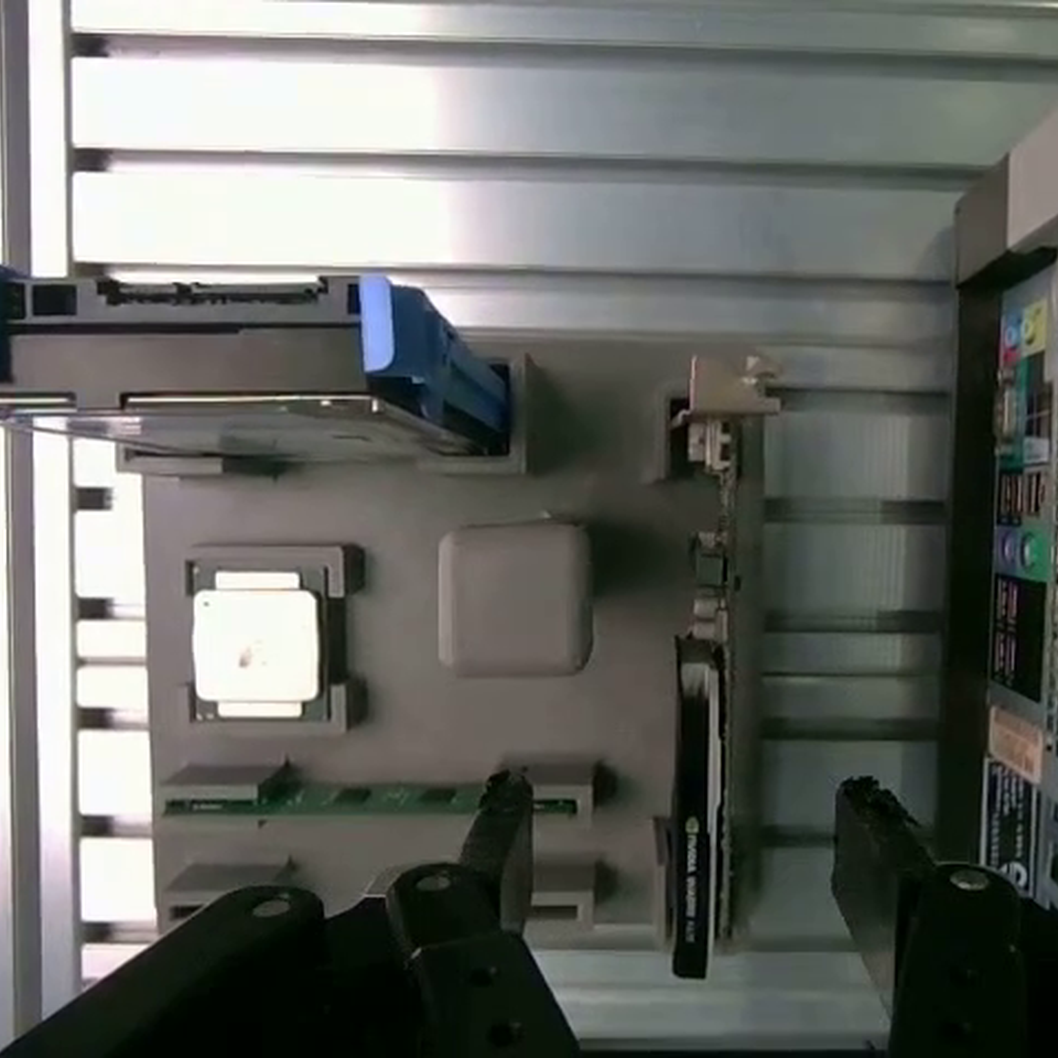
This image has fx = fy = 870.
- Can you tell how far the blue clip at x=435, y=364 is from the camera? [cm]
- 16.4 cm, roughly.
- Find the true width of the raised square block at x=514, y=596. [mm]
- Something like 29 mm.
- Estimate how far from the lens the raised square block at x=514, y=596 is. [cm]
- 16.6 cm or so.
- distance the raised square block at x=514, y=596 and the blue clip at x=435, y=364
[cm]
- Around 4.6 cm, point to point.
